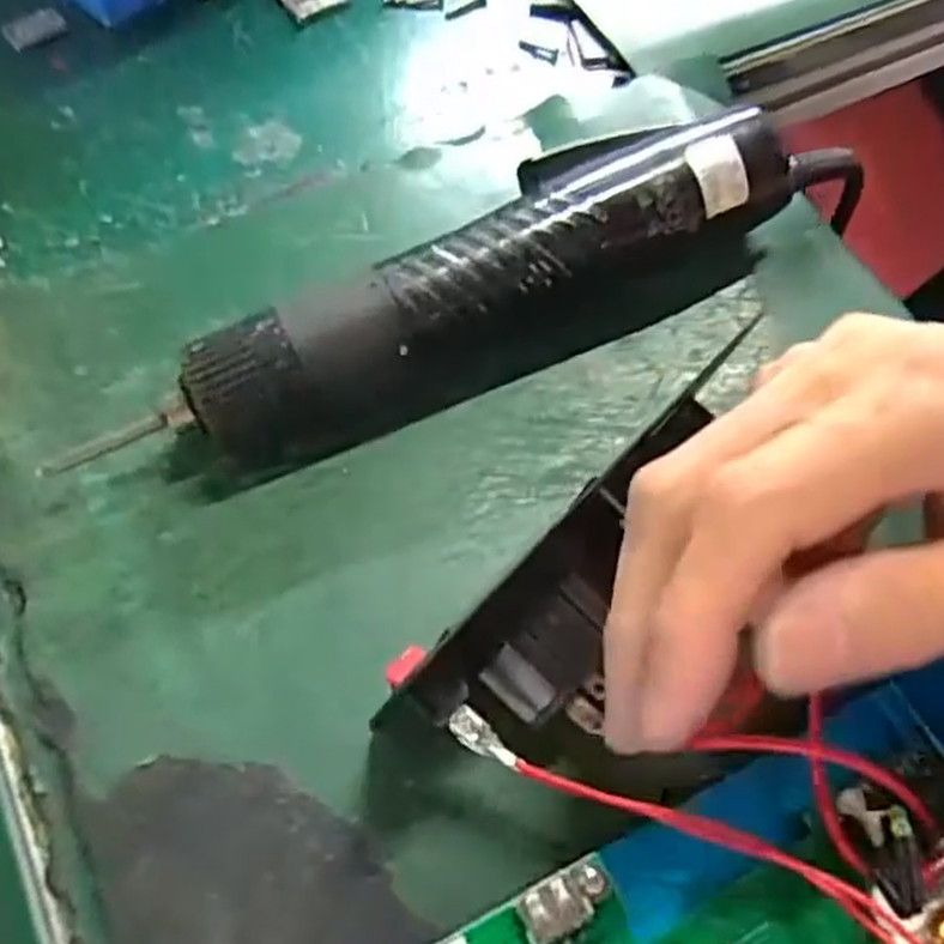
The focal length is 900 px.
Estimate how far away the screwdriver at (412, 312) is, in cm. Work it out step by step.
Edges: (36, 472), (814, 152)
Physical size parallel to the image plane ≈ 25.9 cm
Apparent size = √((814 - 36)² + (472 - 152)²) = 841 px
Depth = focal length × physical size / apparent size = 900 × 25.9 / 841 = 27.7 cm
